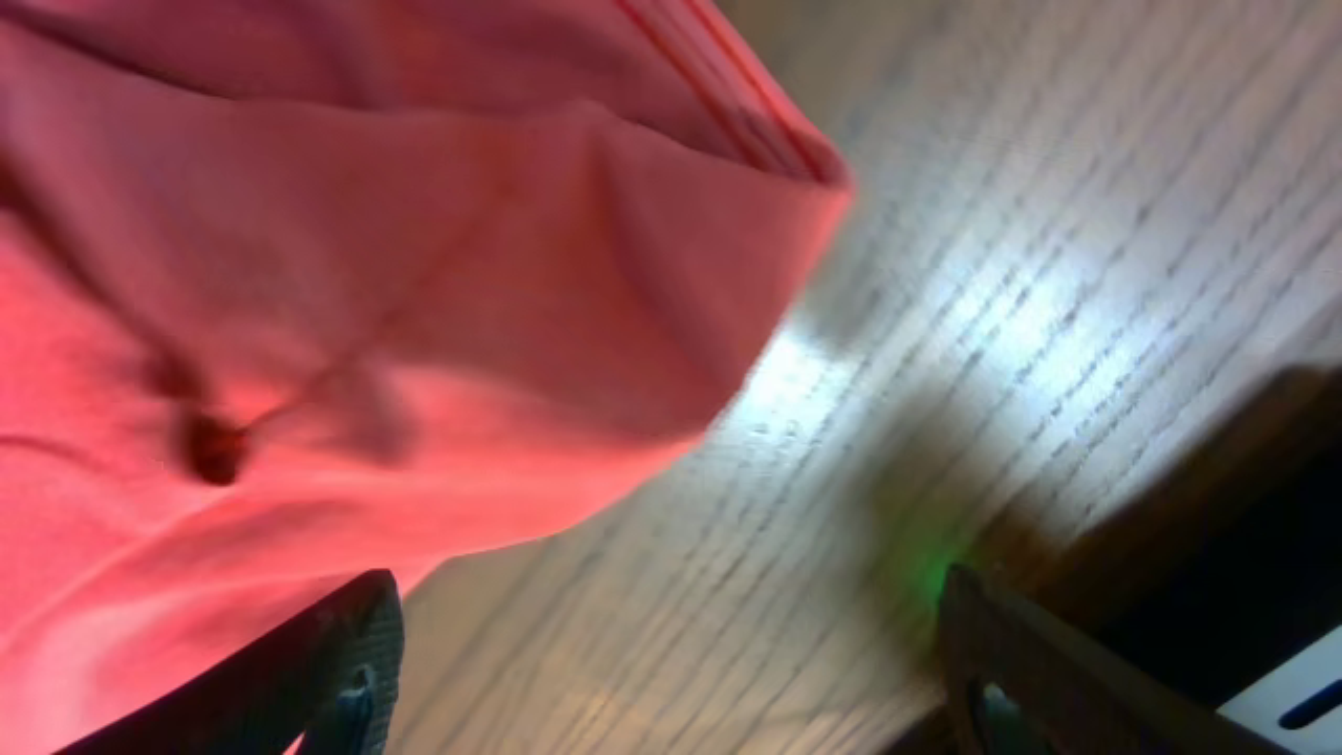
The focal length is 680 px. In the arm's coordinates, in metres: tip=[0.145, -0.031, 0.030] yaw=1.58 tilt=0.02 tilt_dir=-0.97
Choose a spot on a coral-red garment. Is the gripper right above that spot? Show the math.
Coral-red garment: pixel (416, 231)
Spot straight below the gripper: (669, 454)
Offset right in the picture ≈ -0.044 m
Offset up in the picture ≈ 0.044 m
Picture right, in the arm's axes = (cos(yaw), sin(yaw)) = (cos(1.58), sin(1.58)) = (-0.009, 1.000)
Picture up, in the arm's axes = (-sin(yaw), cos(yaw)) = (-1.000, -0.009)
Move = offset right · picture right + offset up · picture up = -0.044 · (-0.009, 1.000) + 0.044 · (-1.000, -0.009) = (-0.044, -0.044) m
New position = tip + move = (0.145, -0.031) + (-0.044, -0.044) = (0.101, -0.075) m
Distance to move = √((-0.044)² + (-0.044)²) = 0.062 m
Lined up (within 0.02 m)? 0.062 ≥ 0.02, so no
